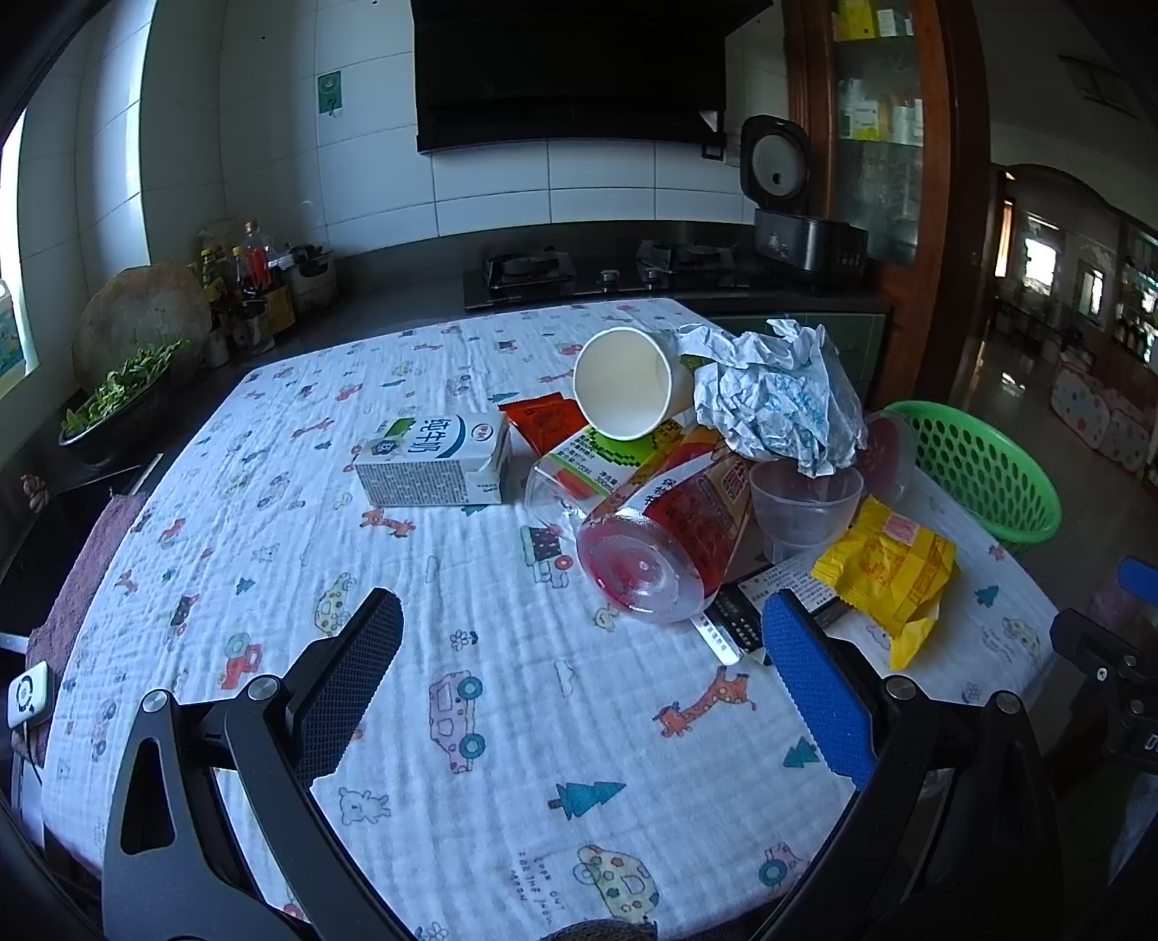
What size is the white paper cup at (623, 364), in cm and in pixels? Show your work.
Real size: about 6.6 cm
Edge pixels: (608, 328), (652, 431)
Size in the image = sqrt((652 - 608)^2 + (431 - 328)^2) = 112 px
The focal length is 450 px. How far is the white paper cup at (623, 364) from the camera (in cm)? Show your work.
Depth = focal length * real size / size in the image = 450 * 6.6 / 112 = 26.5 cm
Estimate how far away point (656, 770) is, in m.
0.159
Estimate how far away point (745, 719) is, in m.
0.175
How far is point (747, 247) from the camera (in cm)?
129.3
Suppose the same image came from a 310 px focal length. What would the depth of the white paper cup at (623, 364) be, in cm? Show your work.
Depth = focal length * real size / size in the image = 310 * 6.6 / 112 = 18.3 cm
